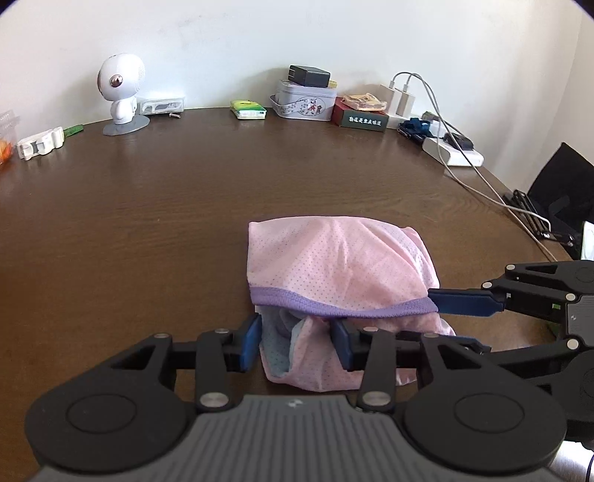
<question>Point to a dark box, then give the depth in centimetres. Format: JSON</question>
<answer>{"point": [360, 117], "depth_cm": 45.8}</answer>
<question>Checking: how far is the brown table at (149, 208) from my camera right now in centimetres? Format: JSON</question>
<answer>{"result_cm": 23.2}</answer>
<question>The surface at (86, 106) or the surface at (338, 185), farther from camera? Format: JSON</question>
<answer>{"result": "surface at (86, 106)"}</answer>
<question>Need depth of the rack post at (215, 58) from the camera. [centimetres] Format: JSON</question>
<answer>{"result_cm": null}</answer>
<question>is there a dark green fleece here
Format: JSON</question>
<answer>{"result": false}</answer>
